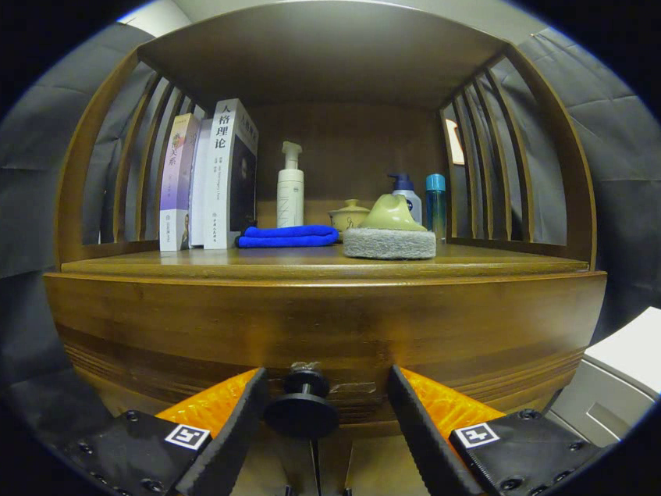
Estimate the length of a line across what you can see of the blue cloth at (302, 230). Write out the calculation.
True size ~ 12.6 cm
Endpoints: (243, 232), (335, 230)
Size in the image = sqrt((335 - 243)**2 + (232 - 230)**2) = 92 px
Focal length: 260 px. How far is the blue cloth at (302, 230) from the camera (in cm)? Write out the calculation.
Distance from the camera = focal length * true size / size in the image = 260 * 12.6 / 92 = 35.6 cm
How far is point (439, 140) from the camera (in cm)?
46.6
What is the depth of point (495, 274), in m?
0.150
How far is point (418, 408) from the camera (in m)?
0.095
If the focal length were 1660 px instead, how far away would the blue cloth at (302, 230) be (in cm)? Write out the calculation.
Distance from the camera = focal length * true size / size in the image = 1660 * 12.6 / 92 = 227.3 cm
